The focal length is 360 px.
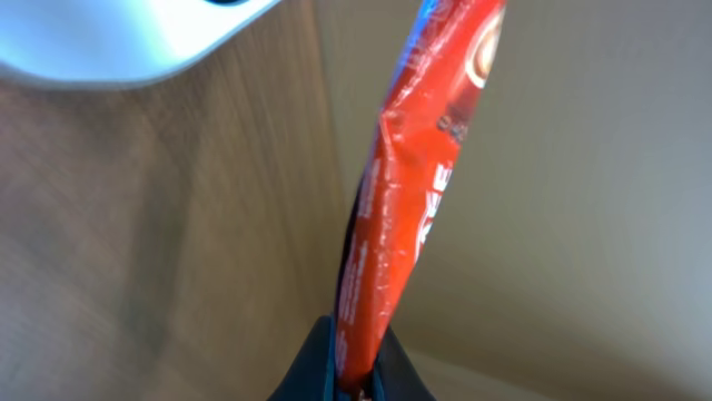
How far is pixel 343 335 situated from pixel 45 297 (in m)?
0.129

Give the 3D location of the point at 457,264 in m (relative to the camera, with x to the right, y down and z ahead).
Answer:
(0.125, 0.077, 0.427)

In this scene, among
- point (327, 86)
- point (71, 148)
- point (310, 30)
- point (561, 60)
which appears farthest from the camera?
point (327, 86)

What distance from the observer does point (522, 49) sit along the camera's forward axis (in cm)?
23.4

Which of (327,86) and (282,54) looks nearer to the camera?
(282,54)

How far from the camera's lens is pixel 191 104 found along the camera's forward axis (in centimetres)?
18.2

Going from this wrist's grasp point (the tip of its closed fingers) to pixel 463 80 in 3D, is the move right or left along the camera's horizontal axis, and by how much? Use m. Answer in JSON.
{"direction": "right", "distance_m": 0.022}

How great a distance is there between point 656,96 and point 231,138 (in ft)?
0.879

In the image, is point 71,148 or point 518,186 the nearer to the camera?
point 71,148

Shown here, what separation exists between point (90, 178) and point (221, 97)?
3.36 inches

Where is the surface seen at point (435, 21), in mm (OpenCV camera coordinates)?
(16, -33, 67)

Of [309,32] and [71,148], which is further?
[309,32]

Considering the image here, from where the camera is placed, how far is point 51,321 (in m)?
0.137

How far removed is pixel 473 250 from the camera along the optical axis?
15.80 inches

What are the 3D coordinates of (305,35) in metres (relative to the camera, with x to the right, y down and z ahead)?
(-0.036, -0.127, 0.278)

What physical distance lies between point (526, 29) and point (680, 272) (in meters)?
0.273

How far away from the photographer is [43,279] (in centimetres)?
13.0

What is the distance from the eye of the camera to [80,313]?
147 millimetres

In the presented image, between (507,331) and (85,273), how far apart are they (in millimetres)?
493

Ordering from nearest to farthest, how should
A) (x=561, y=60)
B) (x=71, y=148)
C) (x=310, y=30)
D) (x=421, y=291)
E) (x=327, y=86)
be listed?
(x=71, y=148) < (x=561, y=60) < (x=310, y=30) < (x=327, y=86) < (x=421, y=291)

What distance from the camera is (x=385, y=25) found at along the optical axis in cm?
25.6

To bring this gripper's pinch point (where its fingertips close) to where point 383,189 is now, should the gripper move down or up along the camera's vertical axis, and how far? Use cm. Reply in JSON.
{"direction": "up", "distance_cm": 3.7}

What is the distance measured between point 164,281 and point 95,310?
0.038 meters

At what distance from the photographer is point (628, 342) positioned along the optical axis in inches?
16.45

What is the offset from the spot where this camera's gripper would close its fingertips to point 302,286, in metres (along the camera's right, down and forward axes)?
(-0.055, 0.060, 0.299)

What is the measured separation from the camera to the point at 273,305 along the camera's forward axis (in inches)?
13.07

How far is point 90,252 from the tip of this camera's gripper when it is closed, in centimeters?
11.9
